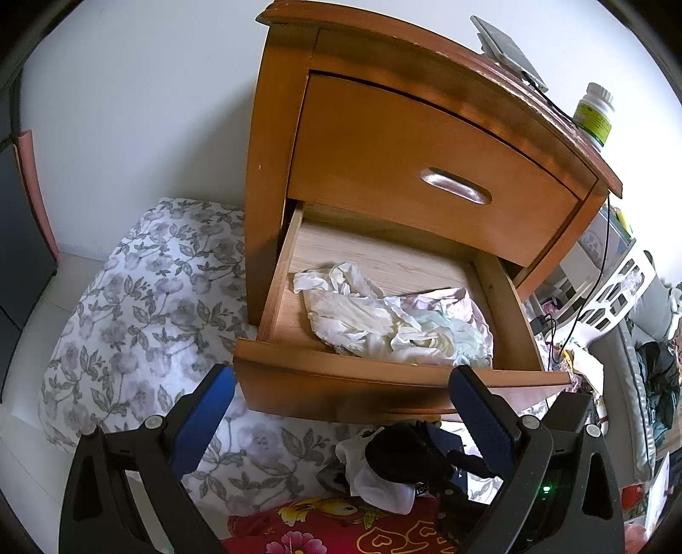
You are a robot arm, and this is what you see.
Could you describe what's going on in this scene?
A brown wooden cabinet stands against a pale wall, with its lower drawer pulled out to show some crumpled, light-coloured fabric inside. Floral-patterned material is spread on the floor around it, with a red patterned cloth in front and assorted clutter off to the right. Two dark gripper fingers with blue pads reach in from the bottom of the view.

distance camera the drawer at (384, 384)
about 18.0 cm

So how far away from us is the surface at (537, 341) in this picture?
about 64.6 cm

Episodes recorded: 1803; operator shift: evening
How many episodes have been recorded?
1803 episodes

Tell me how far into the scene the surface at (157, 341) sits, measured from the camera.
about 39.2 cm

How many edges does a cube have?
Twelve edges

Depth of the surface at (288, 480) from the viewer?
about 31.6 cm

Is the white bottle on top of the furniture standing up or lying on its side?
The bottle is standing upright with its cap on.

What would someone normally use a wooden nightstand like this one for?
It is normally used beside a bed to store small belongings and keep things within reach.

